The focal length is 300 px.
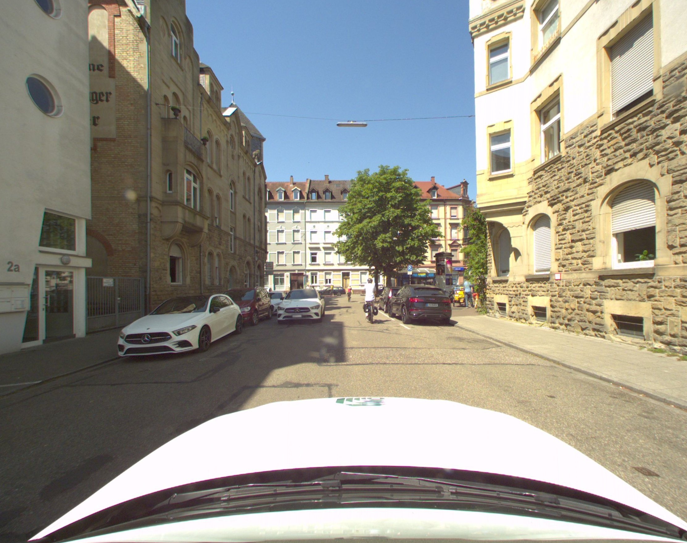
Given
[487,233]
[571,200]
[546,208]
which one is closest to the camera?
[571,200]

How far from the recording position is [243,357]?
6.63m

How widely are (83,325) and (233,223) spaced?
14.8 metres

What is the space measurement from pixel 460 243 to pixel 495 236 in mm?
40108

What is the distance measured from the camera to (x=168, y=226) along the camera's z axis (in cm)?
1408

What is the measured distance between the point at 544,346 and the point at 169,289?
15.1 meters

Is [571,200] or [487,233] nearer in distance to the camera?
[571,200]

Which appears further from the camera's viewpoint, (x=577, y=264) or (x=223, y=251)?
(x=223, y=251)

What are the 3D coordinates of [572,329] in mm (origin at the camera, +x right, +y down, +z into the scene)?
(6795, 1704, 8512)

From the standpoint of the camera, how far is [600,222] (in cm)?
771

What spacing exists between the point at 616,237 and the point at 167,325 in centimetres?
1139

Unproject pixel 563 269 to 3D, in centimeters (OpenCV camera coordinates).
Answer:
(683, -6, 898)

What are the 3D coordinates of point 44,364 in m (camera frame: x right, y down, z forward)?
(-6.39, 1.99, 6.64)

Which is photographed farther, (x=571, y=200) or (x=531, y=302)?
(x=531, y=302)

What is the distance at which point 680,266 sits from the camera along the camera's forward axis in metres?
5.72

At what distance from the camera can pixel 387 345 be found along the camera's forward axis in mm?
7444

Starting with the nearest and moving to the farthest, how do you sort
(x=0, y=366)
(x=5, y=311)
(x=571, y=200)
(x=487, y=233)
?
(x=0, y=366) < (x=5, y=311) < (x=571, y=200) < (x=487, y=233)

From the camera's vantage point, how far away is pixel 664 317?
5982 mm

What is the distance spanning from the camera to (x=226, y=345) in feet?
27.5

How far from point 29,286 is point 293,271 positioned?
4268cm

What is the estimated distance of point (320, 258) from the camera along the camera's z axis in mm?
50886

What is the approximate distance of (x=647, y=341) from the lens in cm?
632

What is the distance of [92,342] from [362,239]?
16.7 metres
